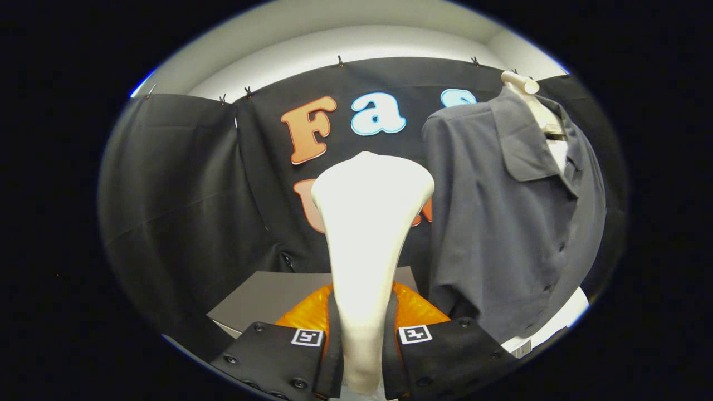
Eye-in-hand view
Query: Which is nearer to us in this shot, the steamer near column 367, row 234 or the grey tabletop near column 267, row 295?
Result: steamer
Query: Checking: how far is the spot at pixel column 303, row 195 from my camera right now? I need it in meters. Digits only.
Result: 0.881
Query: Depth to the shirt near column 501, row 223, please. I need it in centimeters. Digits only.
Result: 17.0
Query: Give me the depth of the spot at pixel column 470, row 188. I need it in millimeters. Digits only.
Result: 177
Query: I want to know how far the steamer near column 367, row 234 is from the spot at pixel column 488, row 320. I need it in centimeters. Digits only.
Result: 28.4
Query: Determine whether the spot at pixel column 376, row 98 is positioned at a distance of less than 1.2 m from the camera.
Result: Yes
